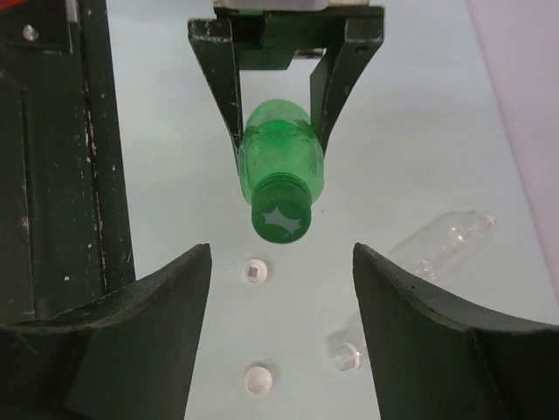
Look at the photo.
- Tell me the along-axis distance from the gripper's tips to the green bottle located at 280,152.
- 7 centimeters
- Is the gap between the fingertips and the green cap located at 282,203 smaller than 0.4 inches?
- no
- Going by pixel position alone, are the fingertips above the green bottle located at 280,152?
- no
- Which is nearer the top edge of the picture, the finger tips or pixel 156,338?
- the finger tips
